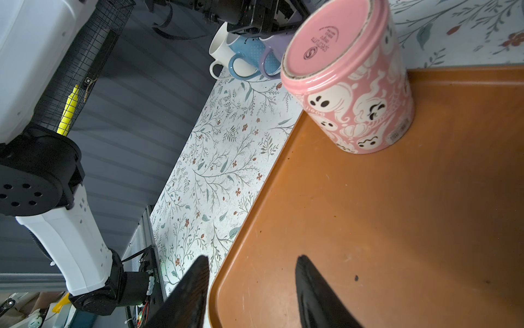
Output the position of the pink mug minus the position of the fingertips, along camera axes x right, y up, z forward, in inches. [2.4, 4.1, 1.1]
